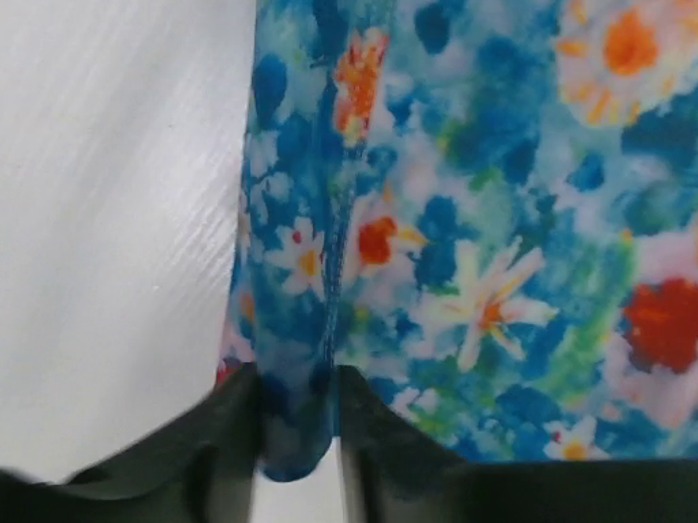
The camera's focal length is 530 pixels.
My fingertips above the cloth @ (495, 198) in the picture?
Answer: no
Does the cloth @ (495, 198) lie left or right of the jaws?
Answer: right
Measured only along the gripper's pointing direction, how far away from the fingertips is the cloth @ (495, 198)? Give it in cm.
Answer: 2.9
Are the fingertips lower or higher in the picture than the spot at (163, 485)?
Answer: higher
